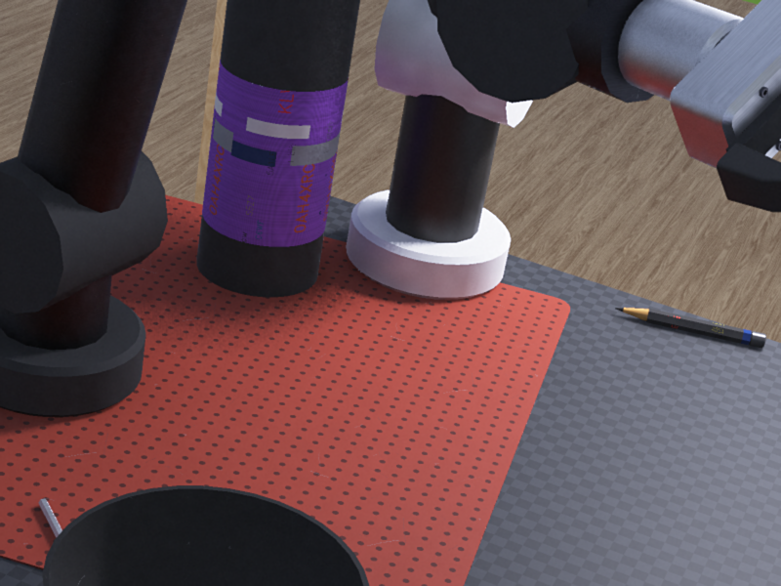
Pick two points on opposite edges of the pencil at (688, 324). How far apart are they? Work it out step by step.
Physical size ≈ 11.1 cm
Endpoints: (615, 308), (765, 341)
Size in pixels = √((765 - 615)² + (341 - 308)²) = 154 px
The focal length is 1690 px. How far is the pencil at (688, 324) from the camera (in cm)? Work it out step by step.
Depth = focal length × physical size / size in pixels = 1690 × 11.1 / 154 = 121.8 cm
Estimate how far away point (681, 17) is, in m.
0.800
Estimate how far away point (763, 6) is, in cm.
78.4
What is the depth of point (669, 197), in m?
3.925
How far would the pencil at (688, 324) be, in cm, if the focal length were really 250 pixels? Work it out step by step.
Depth = focal length × physical size / size in pixels = 250 × 11.1 / 154 = 18.0 cm
